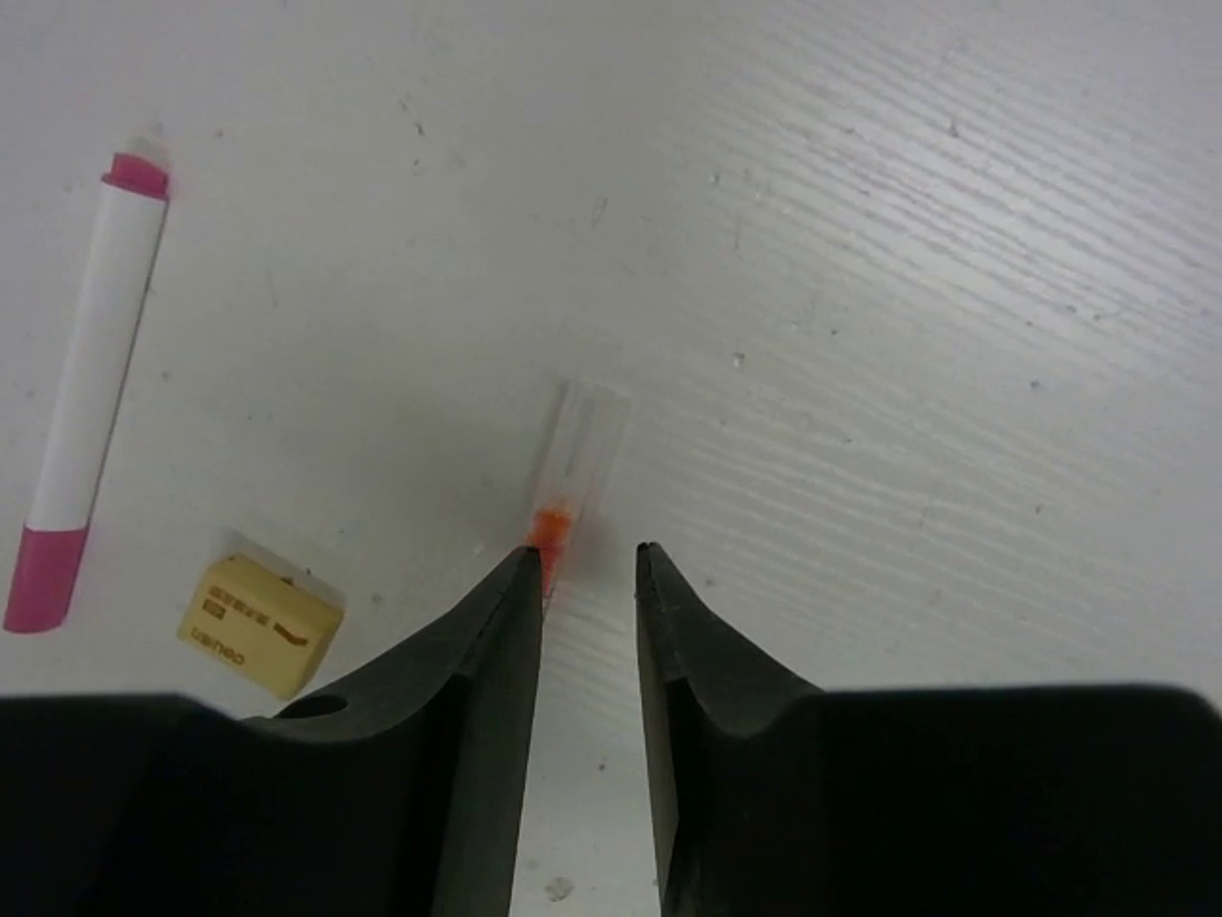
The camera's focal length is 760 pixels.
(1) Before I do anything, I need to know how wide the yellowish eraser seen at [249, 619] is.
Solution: around 33 mm
